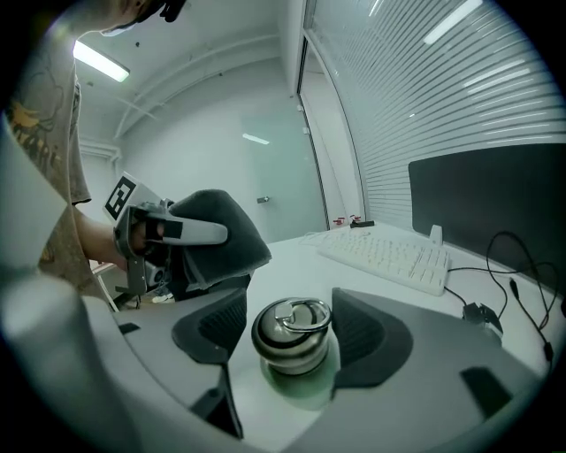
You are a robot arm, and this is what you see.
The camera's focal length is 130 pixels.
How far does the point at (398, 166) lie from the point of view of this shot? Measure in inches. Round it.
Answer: The camera is 16 in from the point at (398, 166).
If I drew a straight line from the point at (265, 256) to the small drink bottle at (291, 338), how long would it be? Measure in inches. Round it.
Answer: About 4 in apart.
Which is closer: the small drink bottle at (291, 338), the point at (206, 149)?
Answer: The small drink bottle at (291, 338), I think.
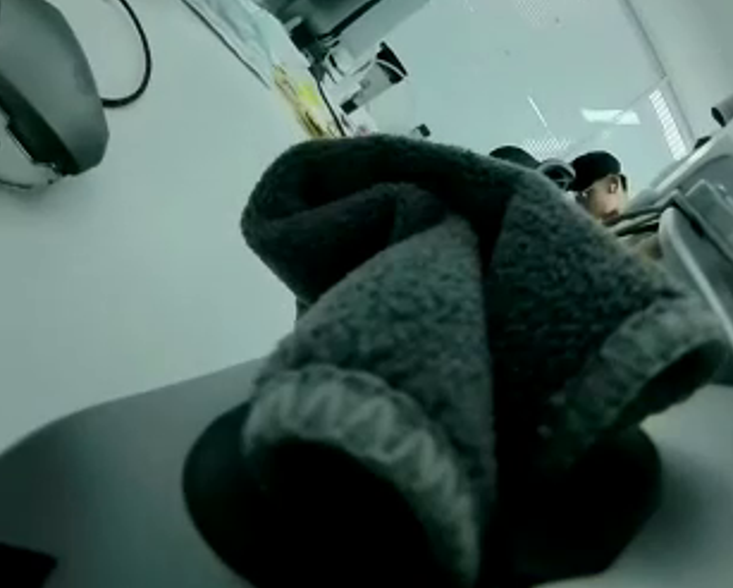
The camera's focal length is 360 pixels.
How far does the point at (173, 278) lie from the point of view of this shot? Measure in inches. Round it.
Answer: The camera is 6 in from the point at (173, 278).
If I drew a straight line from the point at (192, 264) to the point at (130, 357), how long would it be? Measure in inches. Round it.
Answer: About 2 in apart.
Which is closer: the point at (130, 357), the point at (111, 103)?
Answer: The point at (130, 357), I think.
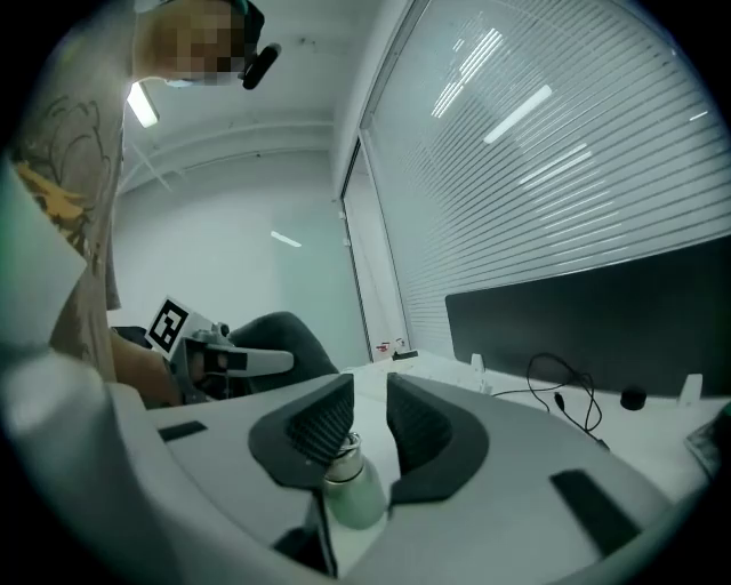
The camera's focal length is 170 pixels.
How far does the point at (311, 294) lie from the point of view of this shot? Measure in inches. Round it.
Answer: The camera is 71 in from the point at (311, 294).
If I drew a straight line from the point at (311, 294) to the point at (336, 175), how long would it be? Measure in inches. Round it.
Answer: About 57 in apart.
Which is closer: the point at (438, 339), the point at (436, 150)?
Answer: The point at (436, 150), I think.
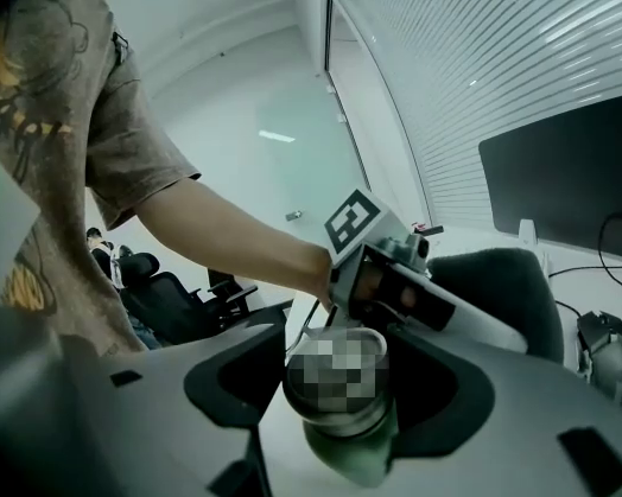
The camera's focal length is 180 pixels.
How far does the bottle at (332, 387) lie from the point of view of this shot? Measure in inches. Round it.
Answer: The camera is 3 in from the bottle at (332, 387).
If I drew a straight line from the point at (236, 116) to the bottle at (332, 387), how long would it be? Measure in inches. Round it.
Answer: About 91 in apart.
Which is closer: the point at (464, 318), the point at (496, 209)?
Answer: The point at (464, 318), I think.
